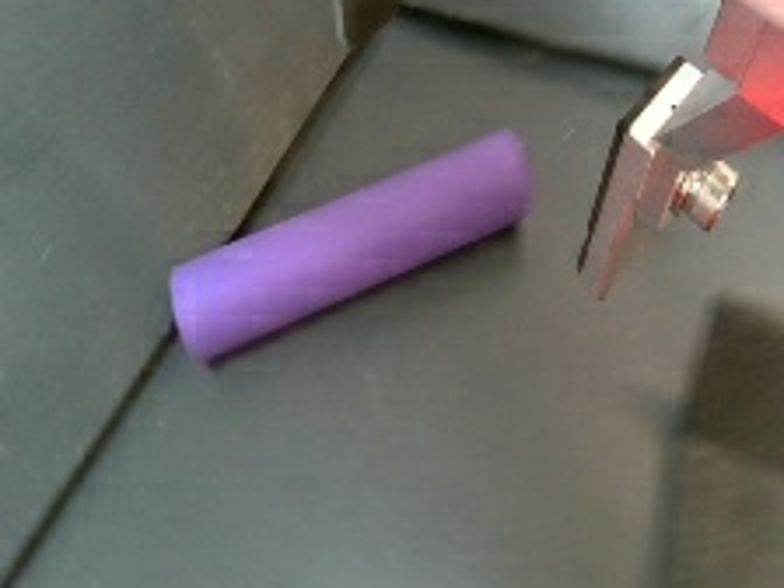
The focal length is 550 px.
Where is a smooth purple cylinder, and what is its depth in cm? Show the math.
Position in the image: (243, 292)
Edge pixels: (175, 322), (526, 166)
Apparent size = √((526 - 175)² + (322 - 166)²) = 384 px
Real size ≈ 15.1 cm
Depth = focal length × real size / apparent size = 550 × 15.1 / 384 = 21.6 cm
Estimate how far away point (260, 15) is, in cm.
28.6
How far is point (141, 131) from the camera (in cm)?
24.1
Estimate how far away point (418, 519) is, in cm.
19.8
